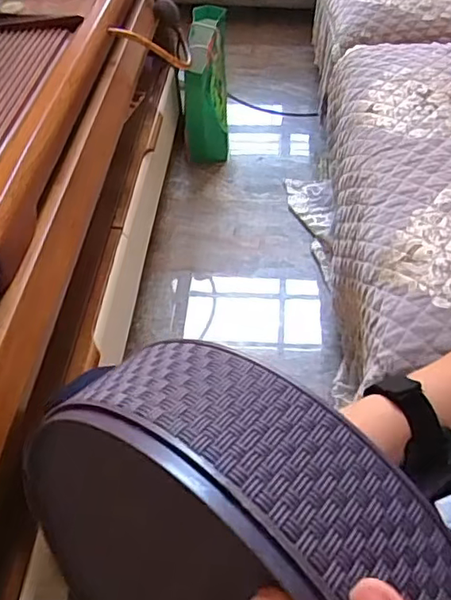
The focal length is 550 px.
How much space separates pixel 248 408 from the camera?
0.21 m

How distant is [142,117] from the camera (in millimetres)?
1191

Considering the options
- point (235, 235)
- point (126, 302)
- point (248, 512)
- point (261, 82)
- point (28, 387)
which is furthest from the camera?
point (261, 82)

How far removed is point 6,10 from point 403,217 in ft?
2.62

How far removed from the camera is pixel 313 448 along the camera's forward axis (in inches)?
7.86

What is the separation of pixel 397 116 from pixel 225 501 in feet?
2.90

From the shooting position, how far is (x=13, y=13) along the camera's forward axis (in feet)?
3.17

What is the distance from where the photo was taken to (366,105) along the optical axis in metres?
0.98

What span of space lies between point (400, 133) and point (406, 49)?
0.30m

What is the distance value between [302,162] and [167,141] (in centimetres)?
44.1

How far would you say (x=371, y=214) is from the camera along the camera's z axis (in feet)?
2.72

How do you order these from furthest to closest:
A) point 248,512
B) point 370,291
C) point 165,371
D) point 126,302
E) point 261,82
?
point 261,82, point 126,302, point 370,291, point 165,371, point 248,512

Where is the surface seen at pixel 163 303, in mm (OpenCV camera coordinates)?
(-133, 3, 1238)

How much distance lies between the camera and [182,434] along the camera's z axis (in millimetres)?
200

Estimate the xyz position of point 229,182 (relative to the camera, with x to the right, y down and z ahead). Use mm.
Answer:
(10, -319, 1475)

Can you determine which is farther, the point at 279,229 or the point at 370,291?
the point at 279,229

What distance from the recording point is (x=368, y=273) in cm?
80.3

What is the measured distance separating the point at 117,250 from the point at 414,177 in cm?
51.5

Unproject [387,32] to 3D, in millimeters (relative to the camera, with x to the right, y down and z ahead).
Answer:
(375, -618, 1178)

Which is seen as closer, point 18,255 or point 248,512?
point 248,512

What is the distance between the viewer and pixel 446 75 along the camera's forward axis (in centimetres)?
98.1

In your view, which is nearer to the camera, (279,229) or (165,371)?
(165,371)

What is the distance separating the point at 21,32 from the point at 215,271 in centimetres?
63.5
